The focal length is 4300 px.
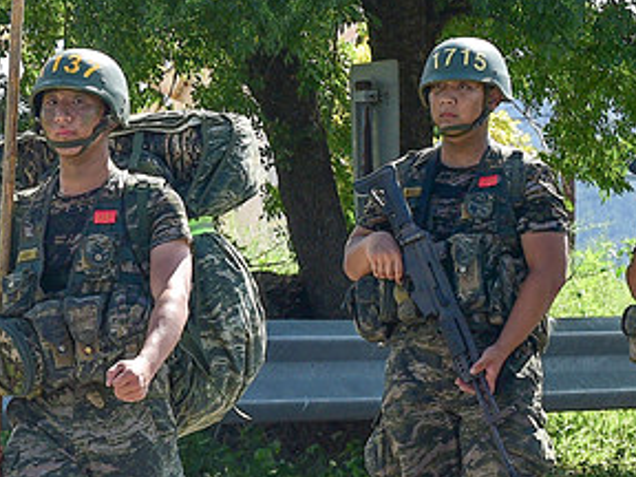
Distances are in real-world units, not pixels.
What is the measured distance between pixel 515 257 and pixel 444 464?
29.9 inches

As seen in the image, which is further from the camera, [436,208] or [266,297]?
[266,297]

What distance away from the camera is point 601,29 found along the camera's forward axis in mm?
21909

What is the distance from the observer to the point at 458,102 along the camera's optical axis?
1427cm

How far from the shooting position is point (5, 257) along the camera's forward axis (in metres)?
12.3

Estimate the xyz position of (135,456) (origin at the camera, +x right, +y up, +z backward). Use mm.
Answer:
(-502, -600, -11848)

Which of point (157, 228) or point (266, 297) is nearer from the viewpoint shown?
point (157, 228)

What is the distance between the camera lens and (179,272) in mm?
11770

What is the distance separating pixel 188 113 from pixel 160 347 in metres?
1.96

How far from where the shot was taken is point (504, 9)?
21.4 meters

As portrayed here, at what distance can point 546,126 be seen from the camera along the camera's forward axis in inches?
1229

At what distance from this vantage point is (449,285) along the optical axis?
14.2 m

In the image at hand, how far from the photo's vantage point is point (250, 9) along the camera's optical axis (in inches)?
796

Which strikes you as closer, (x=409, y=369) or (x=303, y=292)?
(x=409, y=369)

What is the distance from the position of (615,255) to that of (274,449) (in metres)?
15.9

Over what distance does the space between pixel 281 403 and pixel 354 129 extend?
5.81 feet

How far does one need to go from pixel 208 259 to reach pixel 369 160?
9529 mm

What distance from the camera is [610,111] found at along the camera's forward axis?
3078 centimetres

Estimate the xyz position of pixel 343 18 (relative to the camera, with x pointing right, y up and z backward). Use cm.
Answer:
(13, 110, -2155)

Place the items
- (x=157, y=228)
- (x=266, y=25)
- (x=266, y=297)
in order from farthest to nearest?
(x=266, y=297)
(x=266, y=25)
(x=157, y=228)

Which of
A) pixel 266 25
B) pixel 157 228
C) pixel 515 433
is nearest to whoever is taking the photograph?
pixel 157 228

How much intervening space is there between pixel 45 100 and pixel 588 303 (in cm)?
2546

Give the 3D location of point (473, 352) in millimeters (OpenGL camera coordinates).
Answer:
(509, -372, -14072)
